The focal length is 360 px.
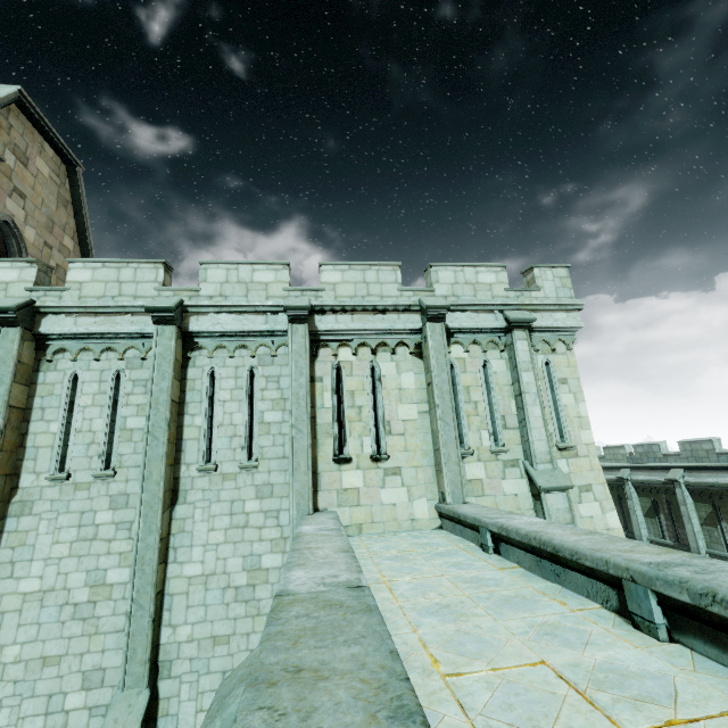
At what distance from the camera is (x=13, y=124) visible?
11.7 metres

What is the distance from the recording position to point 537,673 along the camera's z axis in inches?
110

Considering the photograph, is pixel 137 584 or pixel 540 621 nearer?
pixel 540 621

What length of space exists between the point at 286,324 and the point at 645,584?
27.7 ft

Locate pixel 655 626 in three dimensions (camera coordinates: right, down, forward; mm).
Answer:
(2538, 2281, 3166)

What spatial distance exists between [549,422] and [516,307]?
337cm

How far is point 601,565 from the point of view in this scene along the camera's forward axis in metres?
3.74

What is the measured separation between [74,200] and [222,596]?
15.7 metres

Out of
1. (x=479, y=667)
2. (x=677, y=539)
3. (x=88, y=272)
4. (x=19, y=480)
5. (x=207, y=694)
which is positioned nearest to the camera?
(x=479, y=667)

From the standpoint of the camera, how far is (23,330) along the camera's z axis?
337 inches

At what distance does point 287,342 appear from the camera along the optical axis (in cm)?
971

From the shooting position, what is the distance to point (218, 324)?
31.0 ft

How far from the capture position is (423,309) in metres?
9.93

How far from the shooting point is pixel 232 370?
30.8 ft

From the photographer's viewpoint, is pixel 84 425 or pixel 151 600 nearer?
pixel 151 600

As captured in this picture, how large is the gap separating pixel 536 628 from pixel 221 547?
6920 millimetres

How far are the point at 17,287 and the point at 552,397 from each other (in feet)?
47.4

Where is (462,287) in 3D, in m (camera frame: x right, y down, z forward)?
(2.87, -2.24, 10.63)

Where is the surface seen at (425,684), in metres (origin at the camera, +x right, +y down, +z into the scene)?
(0.46, 2.40, 2.72)

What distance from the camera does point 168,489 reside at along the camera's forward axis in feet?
27.1

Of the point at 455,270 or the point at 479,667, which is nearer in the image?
the point at 479,667

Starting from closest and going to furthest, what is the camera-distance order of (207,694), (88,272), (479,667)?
1. (479,667)
2. (207,694)
3. (88,272)

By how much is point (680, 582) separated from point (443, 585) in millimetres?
2734
